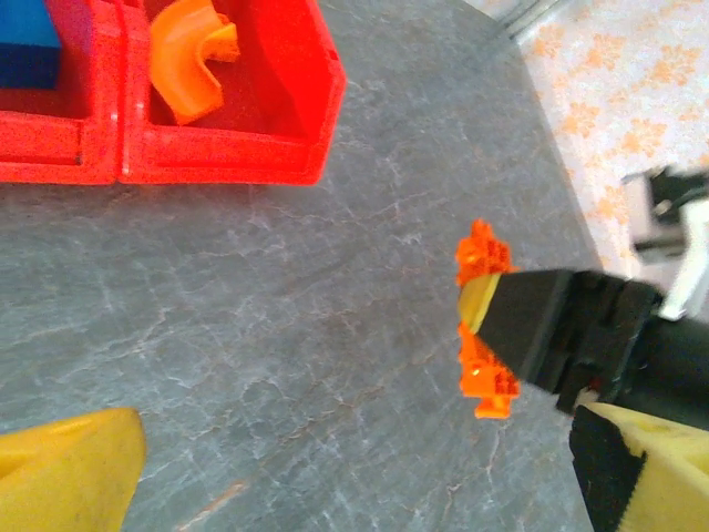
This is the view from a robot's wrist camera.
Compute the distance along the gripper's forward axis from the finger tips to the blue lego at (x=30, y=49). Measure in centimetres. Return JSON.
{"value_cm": 14.9}
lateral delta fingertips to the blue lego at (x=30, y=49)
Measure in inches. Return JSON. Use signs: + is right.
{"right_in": -5.9}
